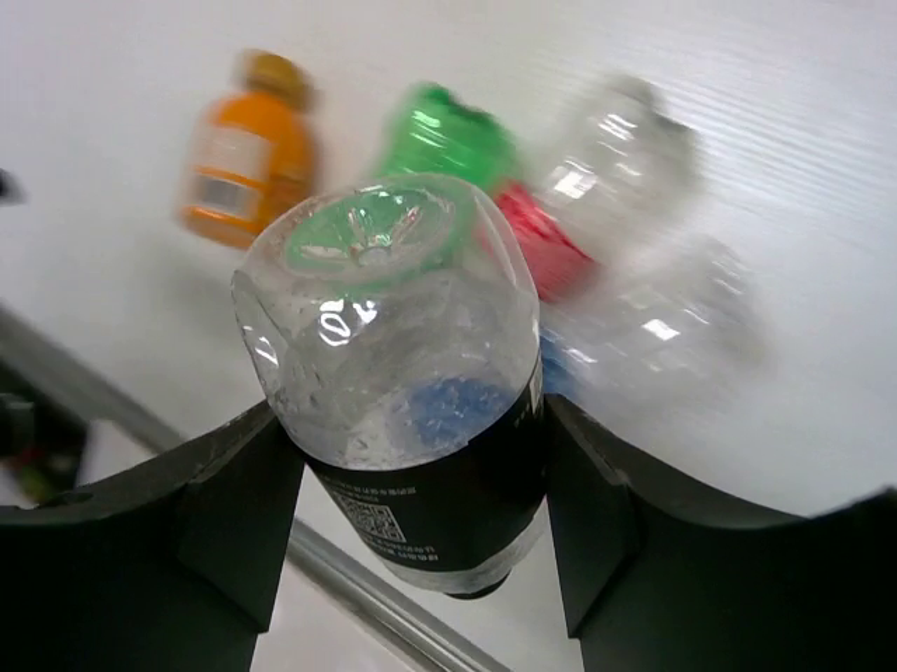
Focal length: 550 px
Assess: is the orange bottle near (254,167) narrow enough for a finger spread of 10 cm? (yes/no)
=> yes
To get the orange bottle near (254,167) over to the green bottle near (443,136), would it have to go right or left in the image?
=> right
